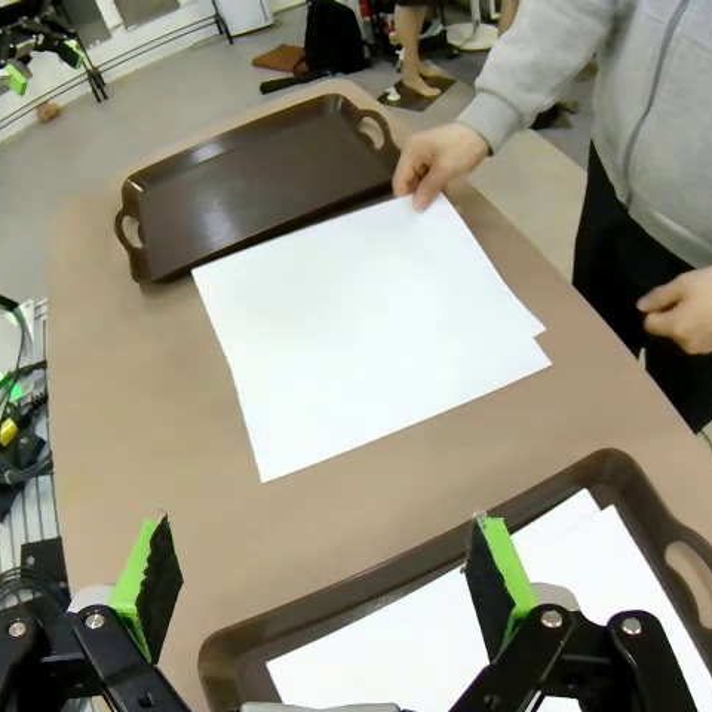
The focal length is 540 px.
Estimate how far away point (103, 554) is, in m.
0.474
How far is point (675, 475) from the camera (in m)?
0.392
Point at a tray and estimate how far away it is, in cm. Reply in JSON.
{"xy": [289, 169], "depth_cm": 74.0}
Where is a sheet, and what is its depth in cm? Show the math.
Pixel: (368, 322)
Edge pixels: (233, 374), (497, 275)
Apparent span = √((497 - 233)² + (374 - 275)²) = 282 px
Actual span ≈ 30.4 cm
Depth = focal length × actual span / apparent span = 540 × 30.4 / 282 = 58.2 cm
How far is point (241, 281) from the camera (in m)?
0.636
